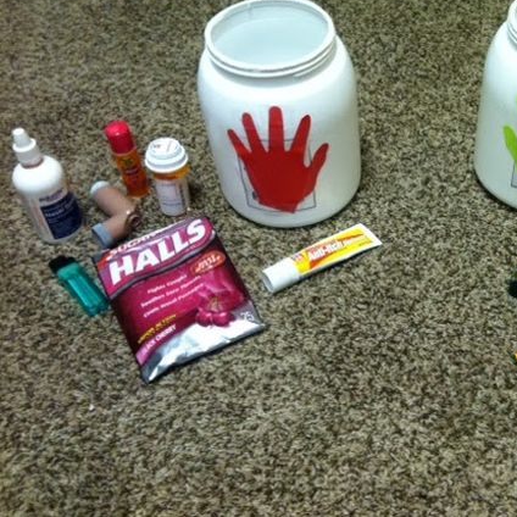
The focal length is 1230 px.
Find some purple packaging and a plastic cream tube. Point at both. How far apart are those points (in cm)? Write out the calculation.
Purple packaging: pixel (177, 295), depth ≈ 116.9 cm
Plastic cream tube: pixel (320, 256), depth ≈ 122.0 cm
Offset in the image plane ≈ 13.7 cm
Depth offset = 122.0 - 116.9 = 5.1 cm
Straight-line distance = sqrt(offset in the image plane^2 + depth offset^2) = sqrt(13.7^2 + 5.1^2) = 14.6 cm
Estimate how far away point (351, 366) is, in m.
1.156
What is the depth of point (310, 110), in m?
1.151
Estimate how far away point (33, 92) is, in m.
1.428
